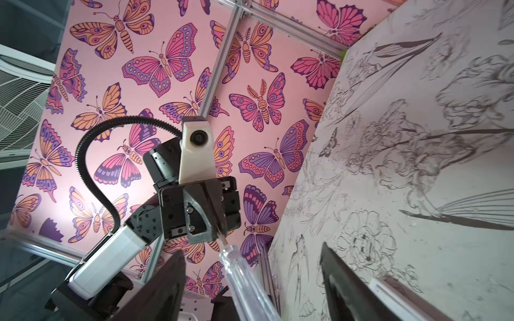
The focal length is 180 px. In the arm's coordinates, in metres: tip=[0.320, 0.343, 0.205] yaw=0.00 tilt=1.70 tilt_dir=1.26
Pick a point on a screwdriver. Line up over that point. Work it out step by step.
Screwdriver: at (241, 275)
Where the gripper would land: below the picture
Gap right in the picture ≈ -0.018 m
Gap up in the picture ≈ 0.011 m
Picture right, in the arm's axes = (cos(yaw), sin(yaw)) = (cos(0.00), sin(0.00)) = (1.000, 0.000)
Picture up, in the arm's axes = (-sin(yaw), cos(yaw)) = (0.000, 1.000)
Move = gap right * picture right + gap up * picture up = -0.018 * (1.000, 0.000) + 0.011 * (0.000, 1.000) = (-0.018, 0.011) m
New position = tip + move = (0.320, 0.343) + (-0.018, 0.011) = (0.302, 0.354) m
Length of the move = sqrt((-0.018)^2 + 0.011^2) = 0.021 m
Lined up to begin with (within 0.02 m)? 0.021 >= 0.02, so no
